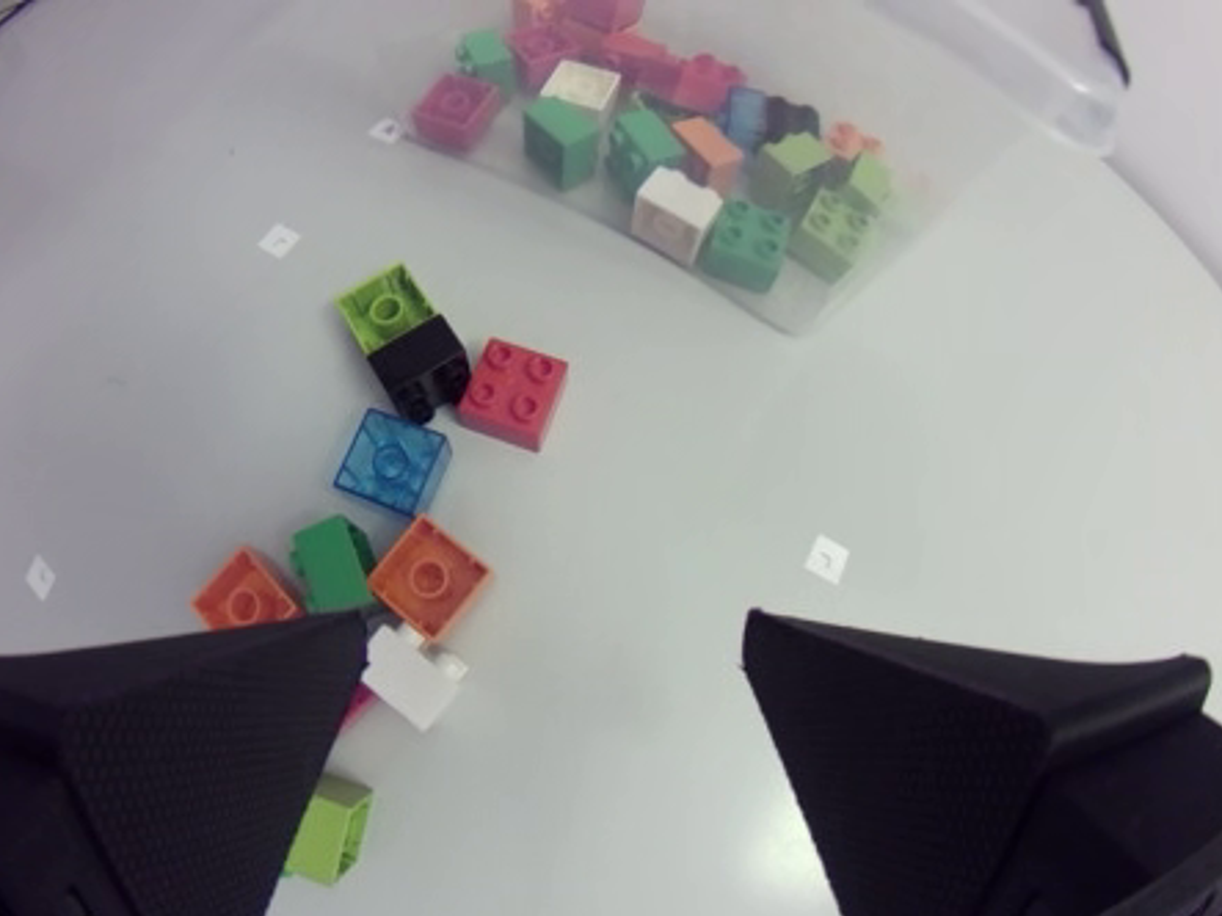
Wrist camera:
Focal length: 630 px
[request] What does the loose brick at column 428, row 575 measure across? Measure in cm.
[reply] 3 cm
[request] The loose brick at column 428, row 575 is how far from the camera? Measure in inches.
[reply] 8 in
